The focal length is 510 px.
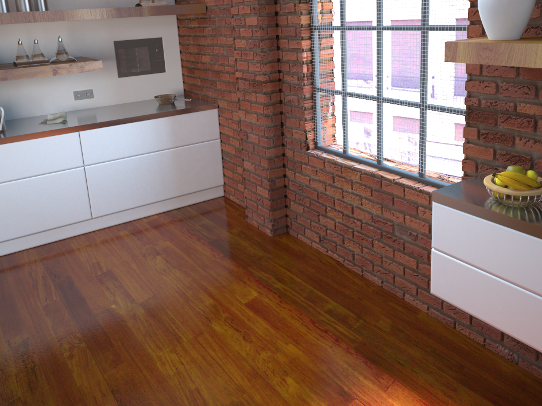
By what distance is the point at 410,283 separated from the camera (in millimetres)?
2877

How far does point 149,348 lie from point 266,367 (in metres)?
0.62

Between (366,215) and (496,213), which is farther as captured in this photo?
(366,215)

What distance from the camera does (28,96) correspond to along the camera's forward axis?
4.15 meters

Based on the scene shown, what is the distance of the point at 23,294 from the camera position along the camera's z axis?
10.7 feet

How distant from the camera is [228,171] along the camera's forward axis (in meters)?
4.47

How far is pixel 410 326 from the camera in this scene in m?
2.72

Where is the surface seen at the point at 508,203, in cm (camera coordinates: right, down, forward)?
(91, 0, 193)

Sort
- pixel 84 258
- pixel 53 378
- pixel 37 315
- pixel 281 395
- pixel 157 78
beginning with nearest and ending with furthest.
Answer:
pixel 281 395, pixel 53 378, pixel 37 315, pixel 84 258, pixel 157 78

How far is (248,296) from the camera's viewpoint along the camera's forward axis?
3072 mm

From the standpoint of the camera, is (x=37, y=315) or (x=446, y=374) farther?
(x=37, y=315)

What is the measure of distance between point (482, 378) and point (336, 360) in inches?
25.4

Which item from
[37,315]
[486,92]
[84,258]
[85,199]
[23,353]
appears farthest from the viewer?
[85,199]

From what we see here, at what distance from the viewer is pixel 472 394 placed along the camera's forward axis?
227 centimetres

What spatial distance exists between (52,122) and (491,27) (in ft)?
10.8

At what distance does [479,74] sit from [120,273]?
8.22 ft

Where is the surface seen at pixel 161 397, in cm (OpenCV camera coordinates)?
(-48, 85, 236)

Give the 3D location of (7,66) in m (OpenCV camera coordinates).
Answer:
(-1.98, -1.02, 3.71)

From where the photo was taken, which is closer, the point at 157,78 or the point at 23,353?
the point at 23,353

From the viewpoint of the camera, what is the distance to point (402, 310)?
112 inches

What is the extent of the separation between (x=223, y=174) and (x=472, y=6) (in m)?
2.89

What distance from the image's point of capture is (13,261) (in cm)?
368

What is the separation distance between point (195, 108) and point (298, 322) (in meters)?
2.17
